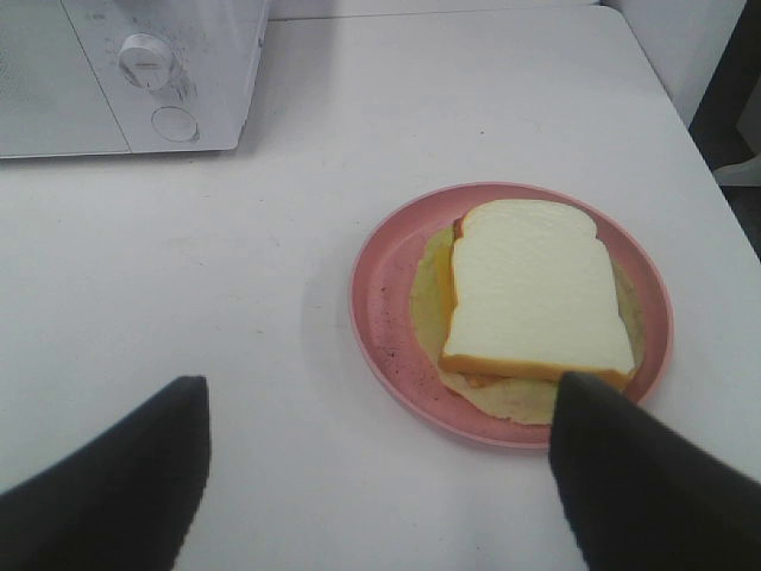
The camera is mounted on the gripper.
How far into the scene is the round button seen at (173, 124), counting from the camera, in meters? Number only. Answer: 0.495
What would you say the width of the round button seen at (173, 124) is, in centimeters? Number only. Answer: 3.6
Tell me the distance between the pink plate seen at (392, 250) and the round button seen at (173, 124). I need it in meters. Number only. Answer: 0.216
